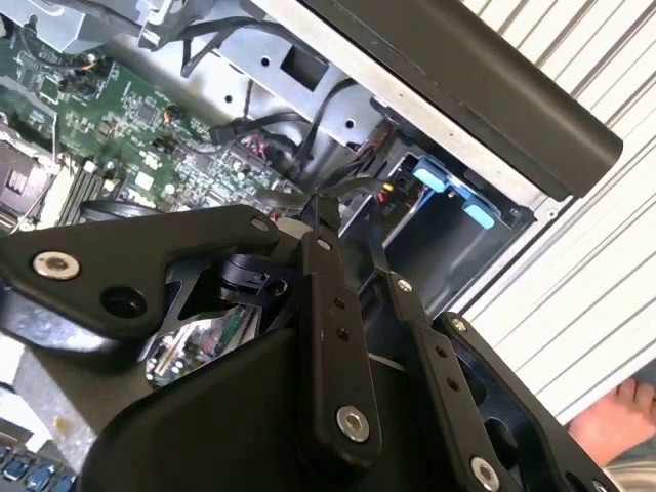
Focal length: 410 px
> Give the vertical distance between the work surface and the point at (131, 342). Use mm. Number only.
292
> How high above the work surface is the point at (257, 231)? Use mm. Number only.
246
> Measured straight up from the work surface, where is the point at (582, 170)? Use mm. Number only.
166
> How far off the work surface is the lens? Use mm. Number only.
344
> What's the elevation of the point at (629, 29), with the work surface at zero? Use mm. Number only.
0
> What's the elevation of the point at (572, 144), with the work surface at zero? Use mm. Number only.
165
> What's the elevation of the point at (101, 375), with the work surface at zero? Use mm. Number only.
294
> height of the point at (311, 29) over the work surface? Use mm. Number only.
159
